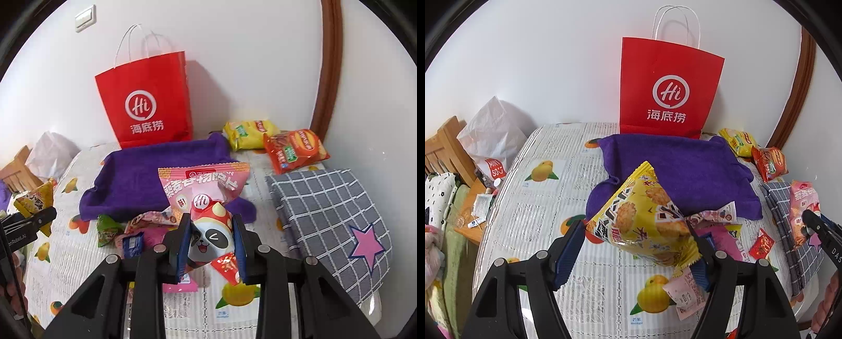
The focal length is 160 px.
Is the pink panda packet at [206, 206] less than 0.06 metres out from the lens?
Nope.
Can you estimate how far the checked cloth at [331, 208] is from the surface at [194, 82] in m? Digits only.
0.490
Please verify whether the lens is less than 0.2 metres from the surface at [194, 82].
Nope.
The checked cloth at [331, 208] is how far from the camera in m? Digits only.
0.263
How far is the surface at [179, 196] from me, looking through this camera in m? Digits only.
0.125
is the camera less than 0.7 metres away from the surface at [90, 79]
Yep.
